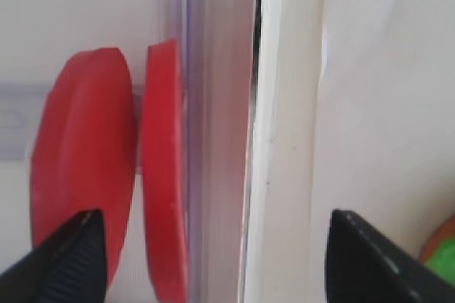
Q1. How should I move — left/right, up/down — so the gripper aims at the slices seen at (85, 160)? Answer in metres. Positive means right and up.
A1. [-0.035, 0.013]

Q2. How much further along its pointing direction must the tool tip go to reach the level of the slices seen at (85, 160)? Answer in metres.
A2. 0.012

